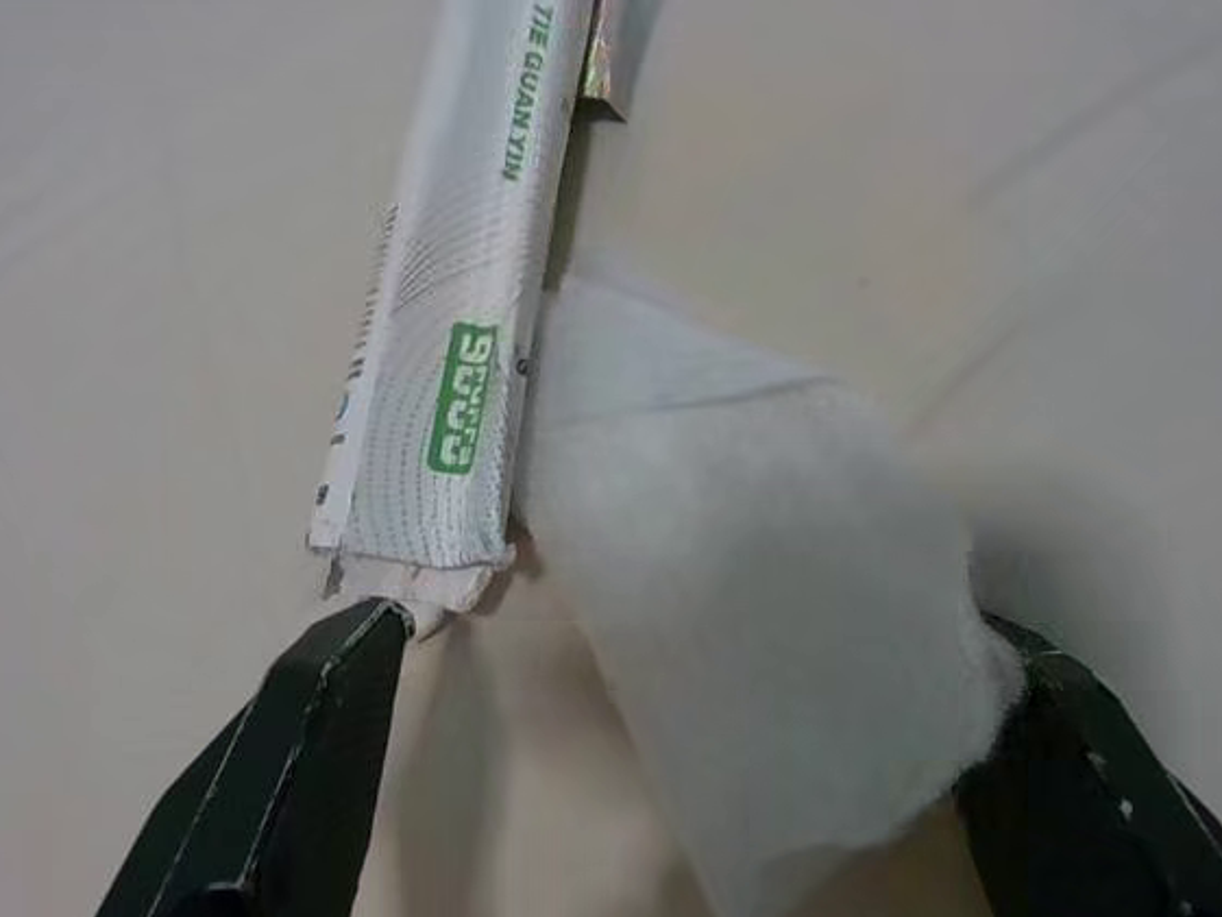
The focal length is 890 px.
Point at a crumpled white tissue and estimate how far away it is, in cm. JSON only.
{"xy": [787, 624], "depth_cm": 9.5}
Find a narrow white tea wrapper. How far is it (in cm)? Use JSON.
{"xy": [445, 362], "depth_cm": 11.9}
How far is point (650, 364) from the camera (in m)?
0.12
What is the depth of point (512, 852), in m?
0.13
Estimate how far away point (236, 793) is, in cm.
7.2
